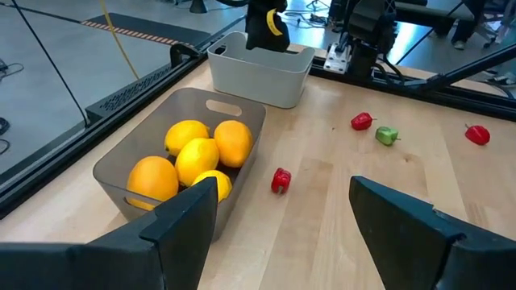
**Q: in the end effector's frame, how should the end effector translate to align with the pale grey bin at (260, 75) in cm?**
left: 1.1; up: 1.8

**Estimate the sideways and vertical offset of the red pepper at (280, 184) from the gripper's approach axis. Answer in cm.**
right: 1.5; down: 10.7

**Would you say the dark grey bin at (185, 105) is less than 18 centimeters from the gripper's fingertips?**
no

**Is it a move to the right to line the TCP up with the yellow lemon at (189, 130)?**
no

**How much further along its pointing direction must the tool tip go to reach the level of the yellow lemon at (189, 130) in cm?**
24.8

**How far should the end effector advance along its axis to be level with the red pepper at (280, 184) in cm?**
21.1

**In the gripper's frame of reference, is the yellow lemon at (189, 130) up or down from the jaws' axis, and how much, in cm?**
down: 4.4

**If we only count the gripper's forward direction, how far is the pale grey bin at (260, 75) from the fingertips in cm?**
39.2

